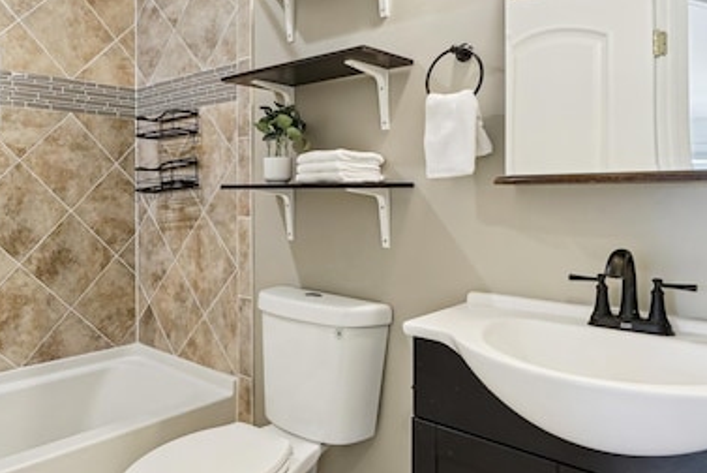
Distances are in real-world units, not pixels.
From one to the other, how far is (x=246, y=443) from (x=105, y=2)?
207cm

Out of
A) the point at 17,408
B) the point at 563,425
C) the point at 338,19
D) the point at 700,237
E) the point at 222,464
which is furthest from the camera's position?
the point at 17,408

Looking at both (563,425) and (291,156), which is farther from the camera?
(291,156)

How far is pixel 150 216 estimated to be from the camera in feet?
8.64

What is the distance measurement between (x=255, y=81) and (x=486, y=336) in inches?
47.1

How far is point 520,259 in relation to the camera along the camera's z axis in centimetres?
154

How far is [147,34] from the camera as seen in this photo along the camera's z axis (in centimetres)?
258

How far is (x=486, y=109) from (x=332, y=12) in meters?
0.70

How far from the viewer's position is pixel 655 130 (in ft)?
4.23

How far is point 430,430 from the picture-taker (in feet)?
4.49

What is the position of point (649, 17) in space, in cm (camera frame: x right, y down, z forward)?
(66, -49, 129)

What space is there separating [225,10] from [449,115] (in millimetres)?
1234

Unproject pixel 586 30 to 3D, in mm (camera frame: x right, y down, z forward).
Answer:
(553, -495, 1367)

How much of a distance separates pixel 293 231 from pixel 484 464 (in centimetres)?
105

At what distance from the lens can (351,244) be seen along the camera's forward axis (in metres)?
1.90

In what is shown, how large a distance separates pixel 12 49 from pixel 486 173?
6.54 feet

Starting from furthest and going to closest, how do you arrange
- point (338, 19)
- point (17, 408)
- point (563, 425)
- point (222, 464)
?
point (17, 408)
point (338, 19)
point (222, 464)
point (563, 425)

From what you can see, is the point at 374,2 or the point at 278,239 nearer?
the point at 374,2

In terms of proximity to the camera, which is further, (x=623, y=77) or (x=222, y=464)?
(x=222, y=464)

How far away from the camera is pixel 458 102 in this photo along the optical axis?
1.48 m

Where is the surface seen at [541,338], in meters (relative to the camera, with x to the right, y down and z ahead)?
(0.43, 0.23, 1.37)

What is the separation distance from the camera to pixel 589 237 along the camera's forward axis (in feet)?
4.69

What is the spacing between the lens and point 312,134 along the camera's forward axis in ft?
6.53
